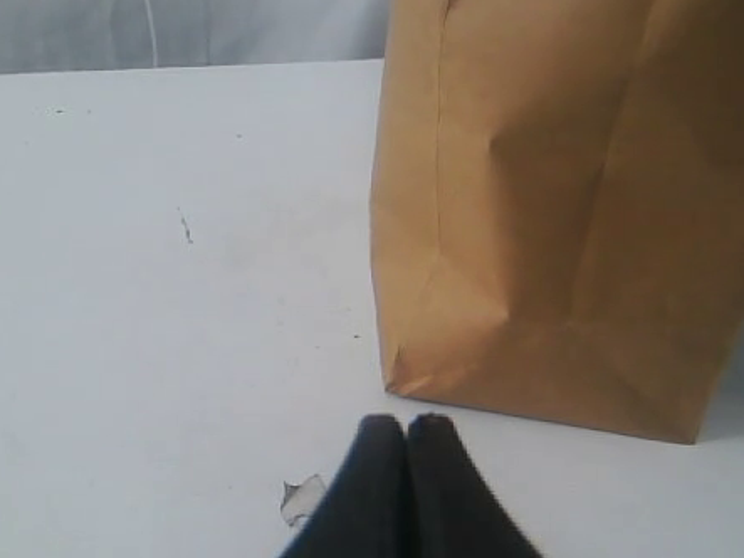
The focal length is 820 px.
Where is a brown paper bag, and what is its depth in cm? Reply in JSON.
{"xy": [595, 158], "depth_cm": 29.3}
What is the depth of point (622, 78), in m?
0.274
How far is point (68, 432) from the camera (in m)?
0.350
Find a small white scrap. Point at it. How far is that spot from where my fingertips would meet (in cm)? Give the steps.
Where the fingertips would meet: at (403, 475), depth ≈ 12.0 cm
Small white scrap: at (303, 496), depth ≈ 33.1 cm
Forward = object depth - fingertip depth = 33.1 - 12.0 = 21.1 cm
Right of the fingertips ≈ -3.7 cm
Down from the fingertips ≈ 6.5 cm
Straight-line distance = √(forward² + right² + down²) = √(21.1² + (-3.7)² + 6.5²) = 22.4 cm
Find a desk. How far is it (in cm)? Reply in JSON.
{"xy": [59, 261], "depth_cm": 45.6}
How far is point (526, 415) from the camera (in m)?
0.376
